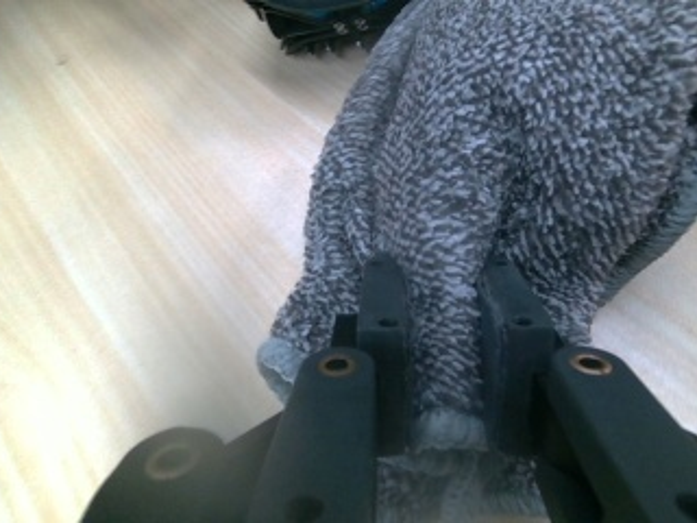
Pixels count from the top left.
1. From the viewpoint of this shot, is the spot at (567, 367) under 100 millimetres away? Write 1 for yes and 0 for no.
1
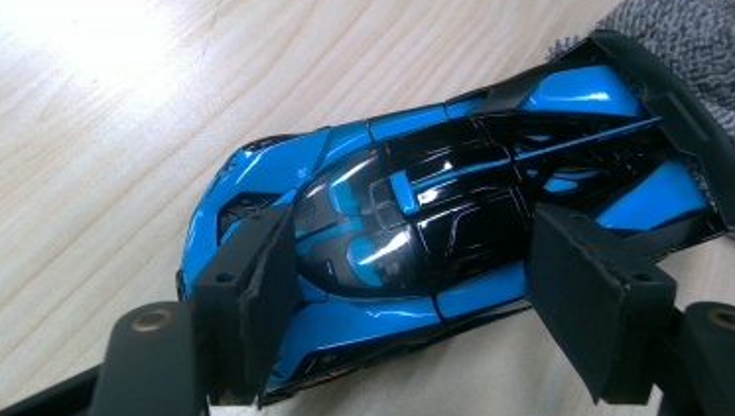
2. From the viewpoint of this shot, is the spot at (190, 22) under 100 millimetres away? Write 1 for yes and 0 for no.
0
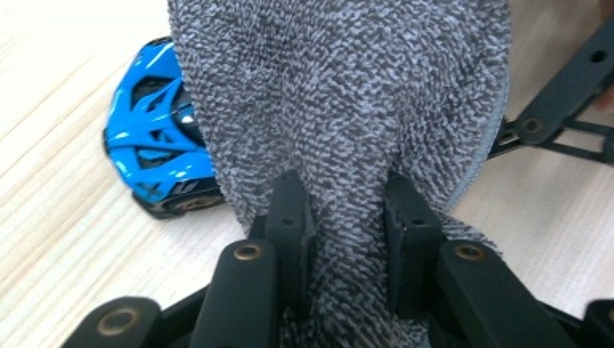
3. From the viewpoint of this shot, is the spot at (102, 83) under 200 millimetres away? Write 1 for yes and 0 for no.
1
